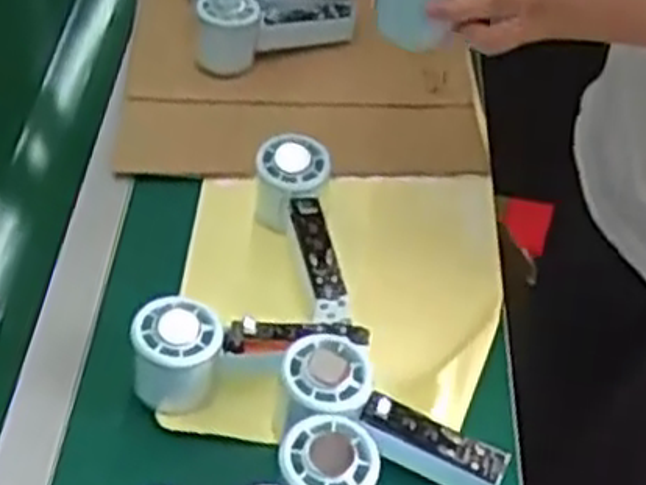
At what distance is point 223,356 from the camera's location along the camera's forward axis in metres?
0.66

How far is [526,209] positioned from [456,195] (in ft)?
1.35

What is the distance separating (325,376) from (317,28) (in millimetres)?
423

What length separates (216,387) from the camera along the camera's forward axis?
662 mm

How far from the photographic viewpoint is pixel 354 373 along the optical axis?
62.9 centimetres

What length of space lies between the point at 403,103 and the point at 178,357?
37.7cm

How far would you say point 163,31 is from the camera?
908mm

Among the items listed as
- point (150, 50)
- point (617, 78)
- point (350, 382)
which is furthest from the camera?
point (150, 50)

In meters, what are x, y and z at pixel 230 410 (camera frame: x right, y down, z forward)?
(-0.061, 0.111, 0.660)

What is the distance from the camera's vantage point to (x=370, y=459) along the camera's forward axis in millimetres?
588

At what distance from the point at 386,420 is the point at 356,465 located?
0.06 meters

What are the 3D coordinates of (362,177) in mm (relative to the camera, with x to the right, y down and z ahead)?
(33, -54, 836)

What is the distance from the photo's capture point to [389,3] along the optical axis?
652 mm

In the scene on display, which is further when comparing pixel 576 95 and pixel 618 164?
pixel 576 95

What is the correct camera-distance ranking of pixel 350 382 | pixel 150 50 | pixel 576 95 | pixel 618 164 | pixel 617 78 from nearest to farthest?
1. pixel 350 382
2. pixel 617 78
3. pixel 618 164
4. pixel 150 50
5. pixel 576 95

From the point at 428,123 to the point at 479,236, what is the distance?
116 mm

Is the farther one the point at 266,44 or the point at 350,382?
the point at 266,44

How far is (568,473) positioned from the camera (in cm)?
117.0

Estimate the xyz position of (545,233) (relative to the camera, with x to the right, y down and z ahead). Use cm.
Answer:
(27.4, -1.1, 124.8)

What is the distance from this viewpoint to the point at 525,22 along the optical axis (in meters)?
0.64

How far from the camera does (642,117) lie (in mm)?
722

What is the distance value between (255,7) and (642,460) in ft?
2.19

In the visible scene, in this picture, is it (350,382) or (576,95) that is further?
(576,95)
